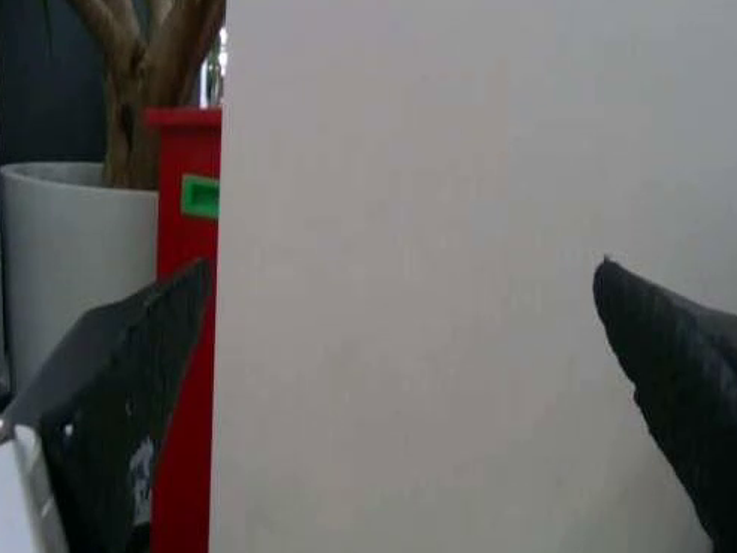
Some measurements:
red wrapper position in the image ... Red wrapper not found.
